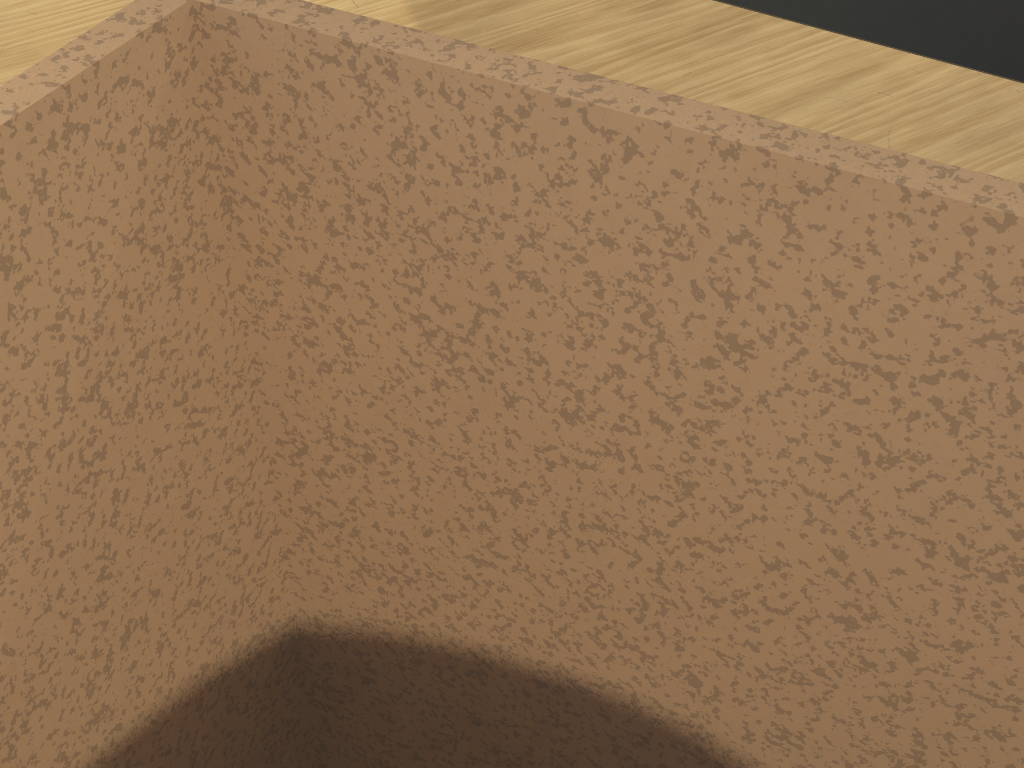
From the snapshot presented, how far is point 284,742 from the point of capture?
30.1cm

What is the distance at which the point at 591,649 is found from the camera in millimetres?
248

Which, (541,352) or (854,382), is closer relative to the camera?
(854,382)

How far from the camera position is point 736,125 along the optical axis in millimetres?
178

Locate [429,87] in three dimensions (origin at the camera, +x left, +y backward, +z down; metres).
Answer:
(0.011, -0.193, -0.038)

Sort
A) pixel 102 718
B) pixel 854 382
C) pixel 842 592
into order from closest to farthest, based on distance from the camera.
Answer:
1. pixel 854 382
2. pixel 842 592
3. pixel 102 718

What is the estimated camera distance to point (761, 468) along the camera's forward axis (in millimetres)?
204

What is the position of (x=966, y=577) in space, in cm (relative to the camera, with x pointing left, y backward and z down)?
(-6.0, -19.8, 2.5)

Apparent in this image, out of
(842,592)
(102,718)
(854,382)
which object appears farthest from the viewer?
(102,718)

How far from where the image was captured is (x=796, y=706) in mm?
230

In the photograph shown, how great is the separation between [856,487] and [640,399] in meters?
0.031

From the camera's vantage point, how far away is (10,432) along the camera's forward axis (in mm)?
199

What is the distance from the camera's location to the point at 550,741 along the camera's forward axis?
0.270m

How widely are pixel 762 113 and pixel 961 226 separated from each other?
0.447m

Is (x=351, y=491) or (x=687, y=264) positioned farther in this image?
(x=351, y=491)

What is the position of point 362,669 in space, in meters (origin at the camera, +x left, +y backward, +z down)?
(0.029, -0.288, 0.055)

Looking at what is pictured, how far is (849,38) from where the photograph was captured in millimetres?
647

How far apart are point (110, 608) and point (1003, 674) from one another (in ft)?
0.433

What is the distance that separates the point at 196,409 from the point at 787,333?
3.84 inches

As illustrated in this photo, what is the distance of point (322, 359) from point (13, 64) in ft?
1.518

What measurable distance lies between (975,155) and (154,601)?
42.6 centimetres

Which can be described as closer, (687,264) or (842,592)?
(687,264)

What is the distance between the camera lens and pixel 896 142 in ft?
1.915
